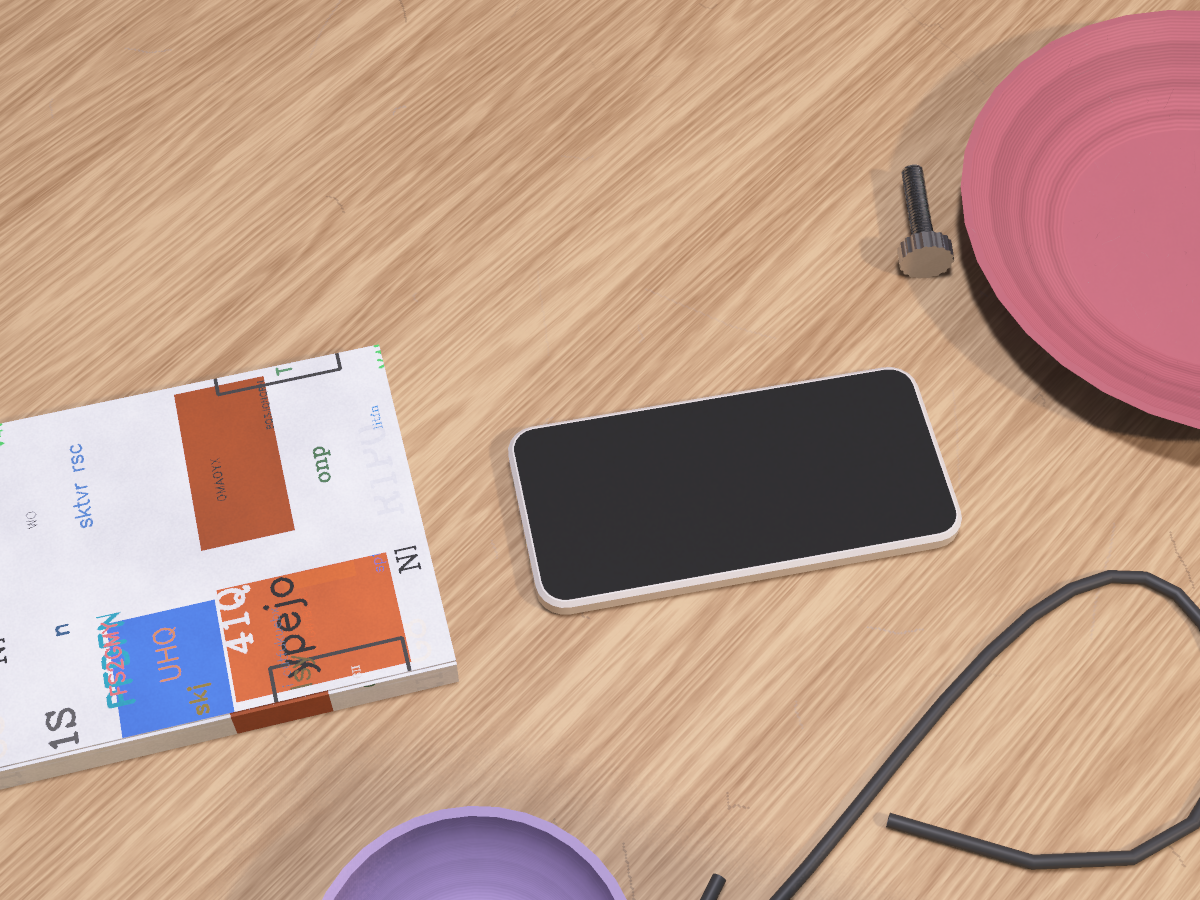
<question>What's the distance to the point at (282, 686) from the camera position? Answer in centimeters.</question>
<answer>approximately 57.6 cm</answer>
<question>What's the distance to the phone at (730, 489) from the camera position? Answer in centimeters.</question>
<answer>approximately 61.9 cm</answer>
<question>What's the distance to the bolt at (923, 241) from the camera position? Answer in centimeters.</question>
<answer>approximately 65.8 cm</answer>
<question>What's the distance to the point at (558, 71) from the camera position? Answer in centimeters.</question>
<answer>approximately 72.1 cm</answer>
